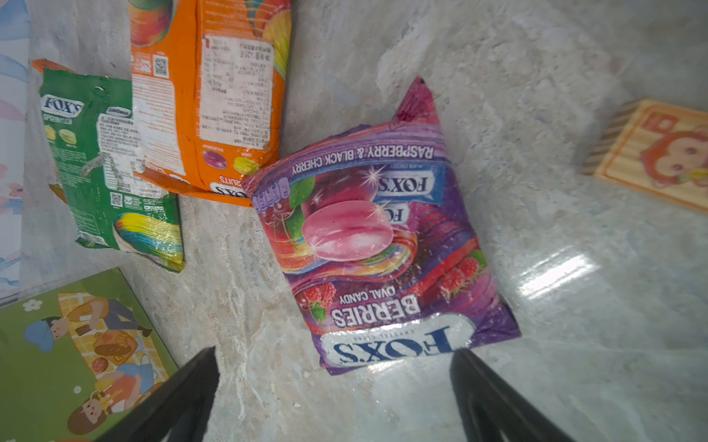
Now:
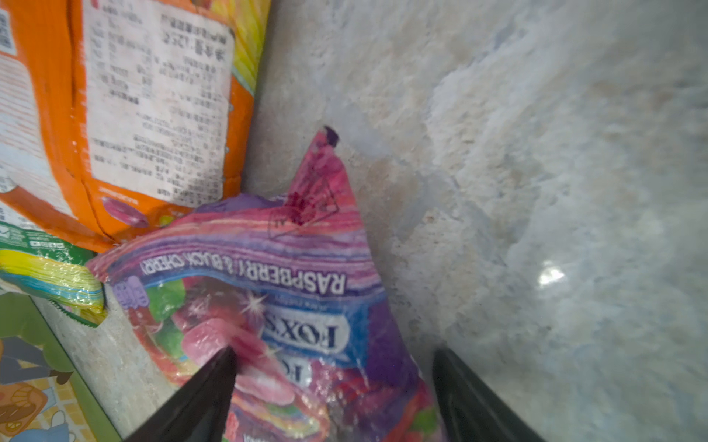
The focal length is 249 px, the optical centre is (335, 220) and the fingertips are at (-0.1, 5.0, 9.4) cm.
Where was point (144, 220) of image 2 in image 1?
[225, 163]
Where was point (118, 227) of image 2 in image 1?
[210, 172]
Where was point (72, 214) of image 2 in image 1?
[182, 171]
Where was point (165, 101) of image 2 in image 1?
[240, 87]
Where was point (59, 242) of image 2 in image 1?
[161, 206]
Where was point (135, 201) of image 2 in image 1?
[221, 149]
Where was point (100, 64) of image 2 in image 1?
[208, 75]
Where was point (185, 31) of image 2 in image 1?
[251, 49]
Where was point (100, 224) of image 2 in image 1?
[200, 172]
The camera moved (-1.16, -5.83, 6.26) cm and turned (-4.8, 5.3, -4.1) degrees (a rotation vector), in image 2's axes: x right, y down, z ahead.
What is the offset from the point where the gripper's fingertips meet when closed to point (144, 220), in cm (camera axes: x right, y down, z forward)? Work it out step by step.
Match in image 1: (225, 163)
Lens distortion: small
Corrected for the turn = (225, 163) rotated by (4.8, -5.3, 4.1) degrees = (199, 128)
Shift in y = 128 − 220 = -92 px
Pixels from centre = 128 − 220 = -92 px
Depth = (focal length × move down − pixels from centre × move ahead) / shift = (249 × (-5.83) − (-92) × 6.26) / (-92) = (-1451.67 − (-575.92)) / (-92) = -875.75 / (-92) = 9.5 cm
Right of the camera = (x − centre x) × depth / focal length = (144 − 335) × 9.5 / 249 = -7.3 cm
Down from the camera = (y − centre y) × depth / focal length = (220 − 220) × 9.5 / 249 = 0.0 cm
From the fingertips = (right, down, depth) − fingertips = (-7.3, 0.0, 9.5) − (-0.1, 5.0, 9.4) = (-7.2, -5.0, 0.1) cm
Between the fingers? no
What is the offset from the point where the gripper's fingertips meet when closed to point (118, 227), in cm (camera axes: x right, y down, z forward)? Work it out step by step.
Match in image 1: (210, 172)
Lens distortion: small
Corrected for the turn = (210, 172) rotated by (4.8, -5.3, 4.1) degrees = (181, 136)
Shift in y = 136 − 227 = -91 px
Pixels from centre = 136 − 220 = -84 px
Depth = (focal length × move down − pixels from centre × move ahead) / shift = (249 × (-5.83) − (-84) × 6.26) / (-91) = (-1451.67 − (-525.84)) / (-91) = -925.83 / (-91) = 10.2 cm
Right of the camera = (x − centre x) × depth / focal length = (118 − 335) × 10.2 / 249 = -8.9 cm
Down from the camera = (y − centre y) × depth / focal length = (227 − 220) × 10.2 / 249 = 0.3 cm
From the fingertips = (right, down, depth) − fingertips = (-8.9, 0.3, 10.2) − (-0.1, 5.0, 9.4) = (-8.8, -4.7, 0.8) cm
Between the fingers? no
